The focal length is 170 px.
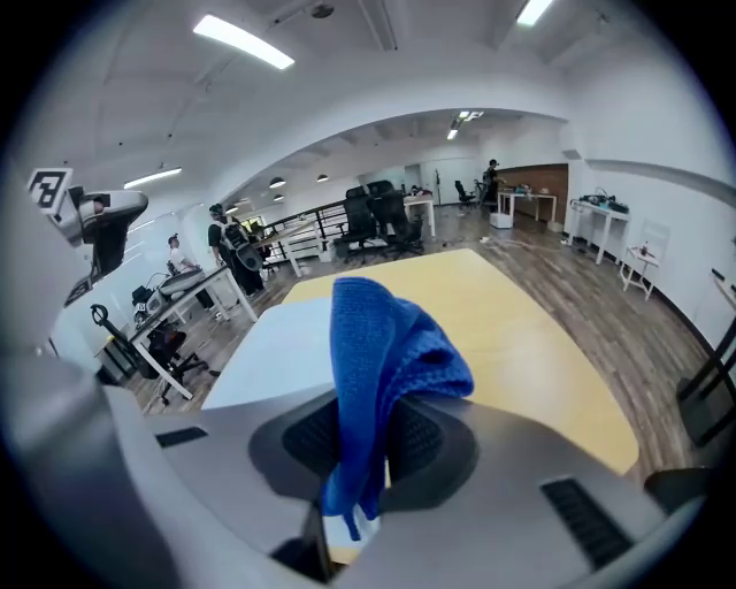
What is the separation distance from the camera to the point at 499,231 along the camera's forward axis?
2.88m

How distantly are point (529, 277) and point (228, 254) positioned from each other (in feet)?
13.38

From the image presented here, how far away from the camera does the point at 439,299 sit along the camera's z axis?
34.9cm

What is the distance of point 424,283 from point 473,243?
2.79 meters

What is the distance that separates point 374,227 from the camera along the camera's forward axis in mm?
2726

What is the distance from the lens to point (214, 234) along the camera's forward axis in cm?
200.0

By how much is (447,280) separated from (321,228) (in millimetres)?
3478

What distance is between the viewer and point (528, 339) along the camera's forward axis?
0.21 meters

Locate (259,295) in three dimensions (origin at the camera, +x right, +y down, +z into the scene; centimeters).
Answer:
(-192.3, -2.8, 268.9)

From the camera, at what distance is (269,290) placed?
273.8cm

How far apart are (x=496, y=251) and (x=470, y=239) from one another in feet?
2.19

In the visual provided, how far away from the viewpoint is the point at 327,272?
275.3 cm

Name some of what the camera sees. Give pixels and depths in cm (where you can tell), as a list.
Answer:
- table (529,334): 21.7 cm
- cloth (384,346)
- sheet (281,339)

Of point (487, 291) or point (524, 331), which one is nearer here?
point (524, 331)

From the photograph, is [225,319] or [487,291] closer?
[487,291]

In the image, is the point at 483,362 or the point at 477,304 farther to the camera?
the point at 477,304

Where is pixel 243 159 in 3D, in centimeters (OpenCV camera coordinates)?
(-279.6, -300.8, 268.2)

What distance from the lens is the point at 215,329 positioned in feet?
6.63
